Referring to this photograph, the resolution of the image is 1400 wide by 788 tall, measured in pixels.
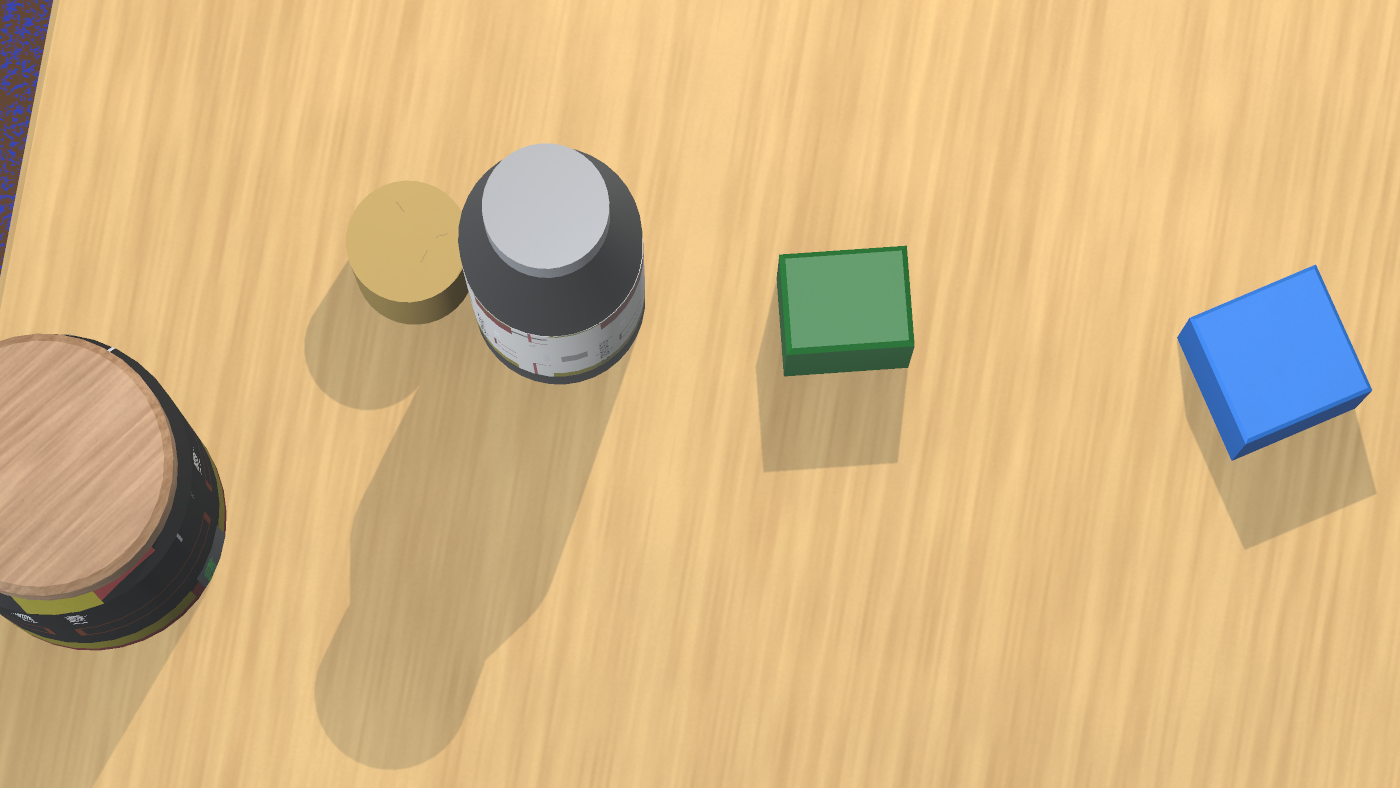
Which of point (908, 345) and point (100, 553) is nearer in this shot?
point (100, 553)

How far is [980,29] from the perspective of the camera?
1348 millimetres

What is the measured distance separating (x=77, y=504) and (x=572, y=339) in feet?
0.436

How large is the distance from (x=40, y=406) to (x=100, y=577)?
43 millimetres

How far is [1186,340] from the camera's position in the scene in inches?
52.03

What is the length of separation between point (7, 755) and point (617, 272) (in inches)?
8.64

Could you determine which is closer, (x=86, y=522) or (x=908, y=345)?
(x=86, y=522)

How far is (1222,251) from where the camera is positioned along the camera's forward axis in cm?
133.9

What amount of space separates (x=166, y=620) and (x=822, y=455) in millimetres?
175

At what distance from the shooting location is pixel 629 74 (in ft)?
4.415

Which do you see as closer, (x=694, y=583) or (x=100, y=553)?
(x=100, y=553)

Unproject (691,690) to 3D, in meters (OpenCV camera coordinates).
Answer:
(-0.002, 0.077, 1.323)

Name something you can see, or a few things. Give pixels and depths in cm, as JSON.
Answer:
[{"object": "cylinder", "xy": [407, 252], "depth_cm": 130.1}, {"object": "block", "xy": [1274, 362], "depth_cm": 129.9}]

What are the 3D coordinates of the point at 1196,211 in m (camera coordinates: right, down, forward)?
(0.130, -0.048, 1.341)

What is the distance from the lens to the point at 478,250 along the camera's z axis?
1227mm

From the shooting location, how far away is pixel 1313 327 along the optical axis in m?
1.301

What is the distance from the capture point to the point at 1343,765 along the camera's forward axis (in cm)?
132.1

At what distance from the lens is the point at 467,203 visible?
124.0cm
